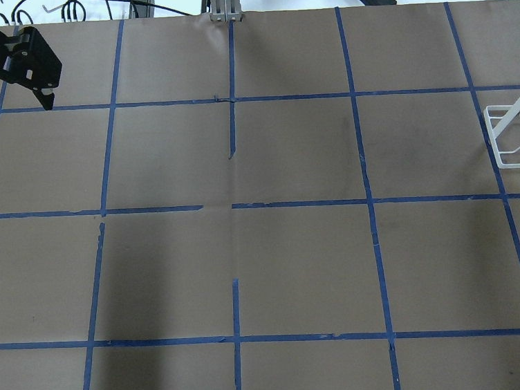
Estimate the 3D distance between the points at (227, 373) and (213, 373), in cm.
2.2
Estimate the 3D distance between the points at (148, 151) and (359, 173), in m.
0.405
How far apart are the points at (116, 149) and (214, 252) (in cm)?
29.0
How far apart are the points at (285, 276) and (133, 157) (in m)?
0.373
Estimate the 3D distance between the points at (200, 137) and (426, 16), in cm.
56.7
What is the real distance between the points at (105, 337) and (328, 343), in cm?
36.4
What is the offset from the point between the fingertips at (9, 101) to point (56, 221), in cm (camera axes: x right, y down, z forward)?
-7.2, 14.0, 35.9
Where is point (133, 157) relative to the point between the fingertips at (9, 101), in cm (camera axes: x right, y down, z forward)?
6.4, 1.5, 40.1
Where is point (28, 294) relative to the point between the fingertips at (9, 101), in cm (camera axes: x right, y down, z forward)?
-9.7, 26.5, 29.4
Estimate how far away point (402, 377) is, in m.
0.747
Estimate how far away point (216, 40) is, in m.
1.047
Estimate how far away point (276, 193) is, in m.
0.893
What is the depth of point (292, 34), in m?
1.042
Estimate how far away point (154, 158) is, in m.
0.938
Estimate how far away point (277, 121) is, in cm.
95.2
